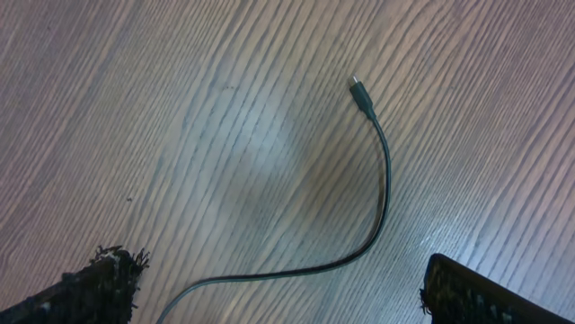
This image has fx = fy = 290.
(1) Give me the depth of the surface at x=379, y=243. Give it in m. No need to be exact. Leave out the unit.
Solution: 0.27
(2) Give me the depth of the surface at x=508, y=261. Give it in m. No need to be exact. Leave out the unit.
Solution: 0.26
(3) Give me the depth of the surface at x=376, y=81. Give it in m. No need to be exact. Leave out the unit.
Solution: 0.26
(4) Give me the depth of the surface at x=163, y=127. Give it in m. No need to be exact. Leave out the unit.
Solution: 0.27
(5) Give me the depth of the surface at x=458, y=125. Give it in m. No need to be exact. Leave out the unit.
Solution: 0.26
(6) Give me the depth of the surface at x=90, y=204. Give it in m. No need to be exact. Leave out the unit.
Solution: 0.27
